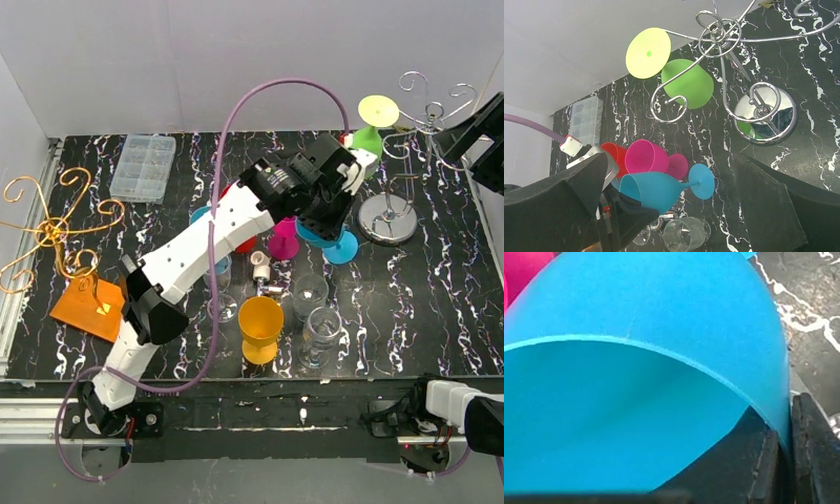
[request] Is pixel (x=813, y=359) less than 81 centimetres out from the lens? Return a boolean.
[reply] True
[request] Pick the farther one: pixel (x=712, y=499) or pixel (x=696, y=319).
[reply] Pixel (x=696, y=319)
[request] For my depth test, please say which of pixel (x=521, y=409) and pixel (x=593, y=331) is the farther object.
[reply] Pixel (x=521, y=409)
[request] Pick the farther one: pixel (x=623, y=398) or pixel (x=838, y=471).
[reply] Pixel (x=623, y=398)
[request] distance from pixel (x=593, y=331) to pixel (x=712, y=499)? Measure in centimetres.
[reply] 4.0 centimetres
